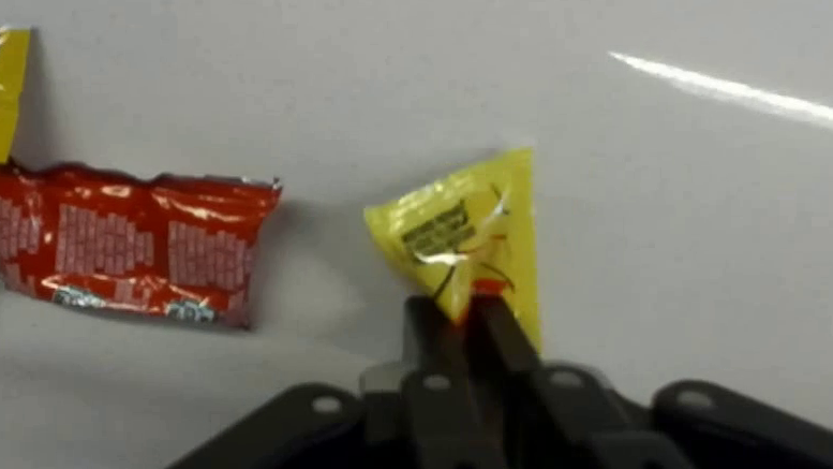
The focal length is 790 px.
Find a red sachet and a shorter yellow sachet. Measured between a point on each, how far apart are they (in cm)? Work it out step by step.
Red sachet: at (112, 240), depth: about 16.1 cm
Shorter yellow sachet: at (455, 230), depth: about 15.5 cm
Difference across the image: about 6.9 cm
Depth difference = 16.1 - 15.5 = 0.6 cm
Straight-line distance = sqrt(difference across the image^2 + depth difference^2) = sqrt(6.9^2 + 0.6^2) = 6.9 cm
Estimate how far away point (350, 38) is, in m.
0.15
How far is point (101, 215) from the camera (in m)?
0.16
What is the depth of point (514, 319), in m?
0.15
